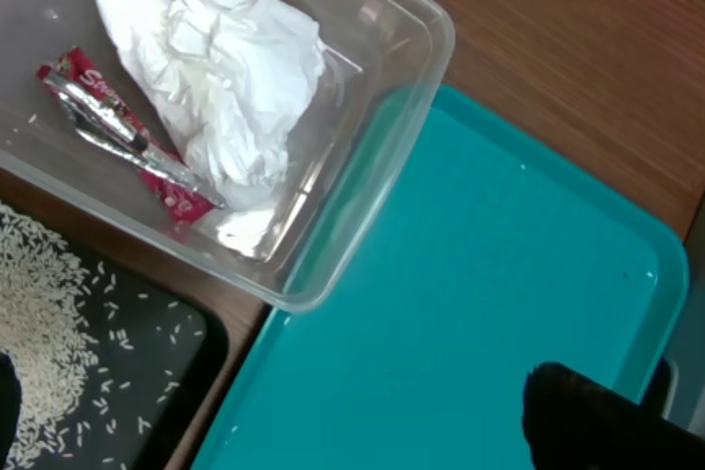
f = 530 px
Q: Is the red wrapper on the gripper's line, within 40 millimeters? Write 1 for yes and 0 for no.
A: 0
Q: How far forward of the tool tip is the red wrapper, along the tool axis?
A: 232 millimeters ahead.
